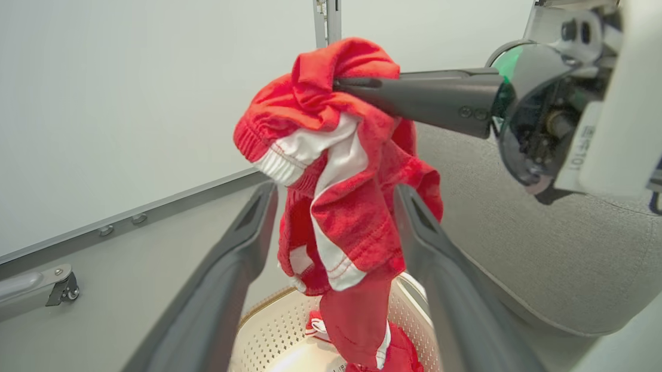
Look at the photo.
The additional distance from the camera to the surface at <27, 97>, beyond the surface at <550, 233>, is 11.3 centimeters.
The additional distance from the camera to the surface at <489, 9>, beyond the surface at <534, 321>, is 55.9 centimeters.
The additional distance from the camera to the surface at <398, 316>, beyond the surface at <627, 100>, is 43.8 centimeters.
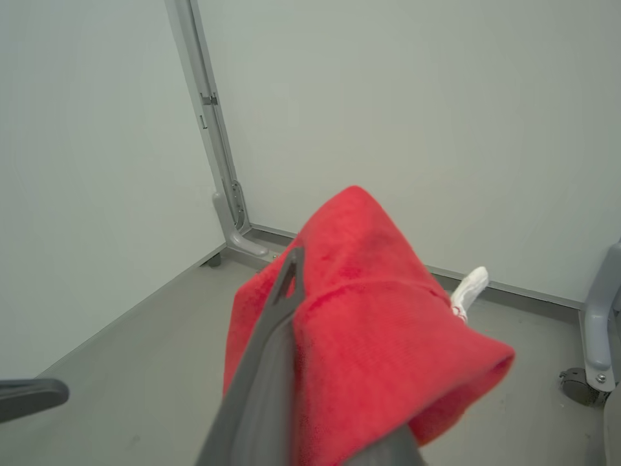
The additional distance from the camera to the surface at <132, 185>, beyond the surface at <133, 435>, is 11.0 centimeters.
